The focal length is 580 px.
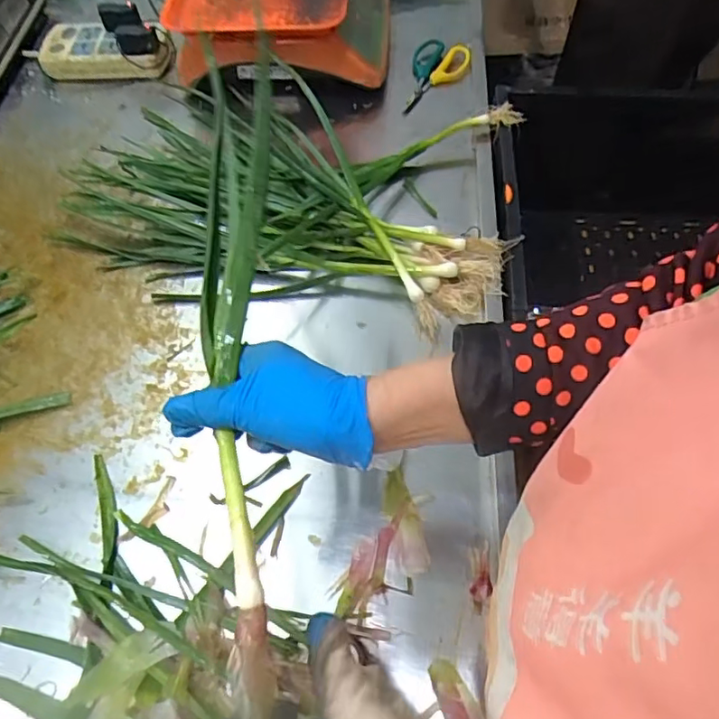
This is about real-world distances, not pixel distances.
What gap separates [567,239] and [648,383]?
732mm

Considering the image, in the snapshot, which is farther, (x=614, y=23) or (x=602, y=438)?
(x=614, y=23)

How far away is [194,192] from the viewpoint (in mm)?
698

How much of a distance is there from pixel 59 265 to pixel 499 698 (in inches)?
25.69

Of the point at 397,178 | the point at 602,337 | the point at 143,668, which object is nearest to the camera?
the point at 602,337

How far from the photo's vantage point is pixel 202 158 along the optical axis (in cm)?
76.9

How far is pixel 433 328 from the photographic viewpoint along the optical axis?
617 mm

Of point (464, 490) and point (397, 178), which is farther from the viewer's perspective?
point (397, 178)

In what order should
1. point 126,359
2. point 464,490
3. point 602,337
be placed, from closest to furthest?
point 602,337 < point 464,490 < point 126,359

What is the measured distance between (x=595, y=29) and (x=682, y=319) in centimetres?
107.3

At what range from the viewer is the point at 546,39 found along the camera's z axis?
4.951 feet

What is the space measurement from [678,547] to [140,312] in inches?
23.65

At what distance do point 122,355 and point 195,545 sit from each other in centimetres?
22.8

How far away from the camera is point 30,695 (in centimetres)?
47.4

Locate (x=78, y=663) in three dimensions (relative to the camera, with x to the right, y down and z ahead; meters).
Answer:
(-0.232, 0.250, 0.481)

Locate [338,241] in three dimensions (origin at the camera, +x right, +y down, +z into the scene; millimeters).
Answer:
(-24, -135, 670)

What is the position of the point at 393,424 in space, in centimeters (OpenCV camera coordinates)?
(2.0, 3.9, 35.2)

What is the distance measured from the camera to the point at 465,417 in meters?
0.358

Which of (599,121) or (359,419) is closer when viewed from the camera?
(359,419)

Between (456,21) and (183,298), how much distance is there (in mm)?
804

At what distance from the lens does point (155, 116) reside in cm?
81.8

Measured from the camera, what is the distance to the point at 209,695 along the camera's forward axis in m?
0.448

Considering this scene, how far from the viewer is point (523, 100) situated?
0.769 metres
